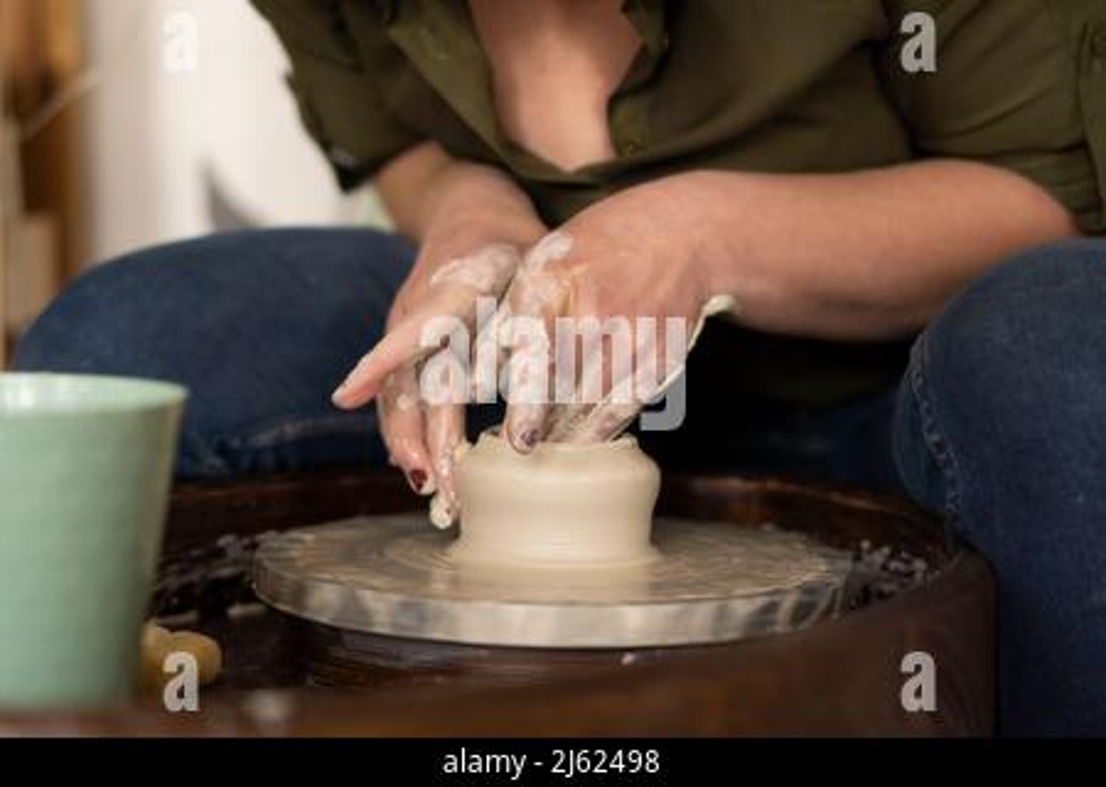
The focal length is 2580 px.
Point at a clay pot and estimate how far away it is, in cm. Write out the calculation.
Pixel: (556, 505)
Endpoints: (463, 505), (654, 502)
Size in the image = √((654 − 463)² + (505 − 502)²) = 191 px
Actual size ≈ 9.8 cm
Depth = focal length × actual size ÷ size in the image = 2580 × 9.8 ÷ 191 = 132.4 cm
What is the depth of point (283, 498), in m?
1.483
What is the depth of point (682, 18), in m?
1.580
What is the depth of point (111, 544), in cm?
106.8
